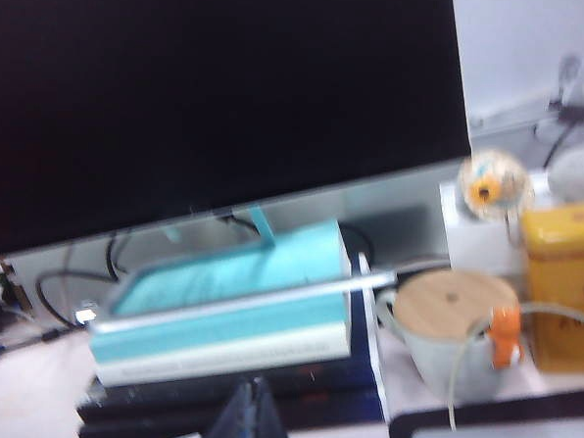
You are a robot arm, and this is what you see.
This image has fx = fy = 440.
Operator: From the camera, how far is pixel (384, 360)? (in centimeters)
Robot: 46.0
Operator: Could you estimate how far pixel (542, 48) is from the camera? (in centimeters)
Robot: 53.2
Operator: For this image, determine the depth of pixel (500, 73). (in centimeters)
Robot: 54.7
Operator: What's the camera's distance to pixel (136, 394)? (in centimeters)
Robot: 43.0
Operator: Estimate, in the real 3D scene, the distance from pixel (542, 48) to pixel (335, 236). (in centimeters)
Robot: 33.7
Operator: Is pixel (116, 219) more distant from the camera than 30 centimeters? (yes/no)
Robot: Yes.
